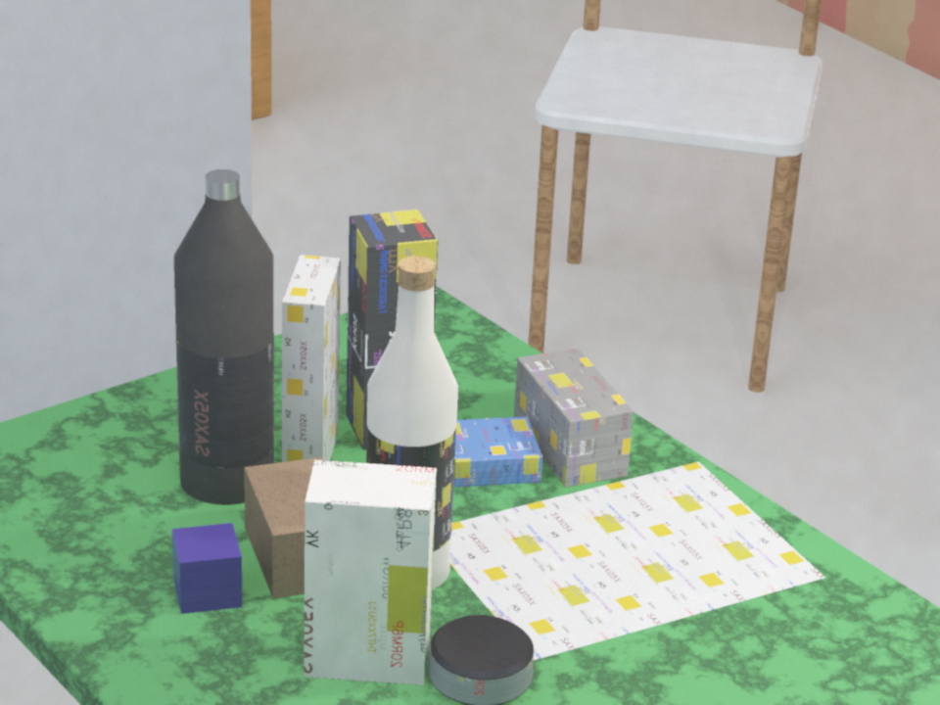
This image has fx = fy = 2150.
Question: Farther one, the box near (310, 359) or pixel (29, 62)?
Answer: pixel (29, 62)

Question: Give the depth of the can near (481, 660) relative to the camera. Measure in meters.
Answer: approximately 1.73 m

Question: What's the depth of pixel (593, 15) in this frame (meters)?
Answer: approximately 3.77 m

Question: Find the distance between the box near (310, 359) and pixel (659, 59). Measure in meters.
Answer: approximately 1.86 m

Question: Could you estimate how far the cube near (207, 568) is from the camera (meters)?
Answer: approximately 1.81 m

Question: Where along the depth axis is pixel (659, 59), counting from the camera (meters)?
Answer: approximately 3.68 m

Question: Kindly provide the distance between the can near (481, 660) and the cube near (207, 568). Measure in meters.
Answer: approximately 0.25 m

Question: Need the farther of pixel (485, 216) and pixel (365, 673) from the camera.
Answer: pixel (485, 216)

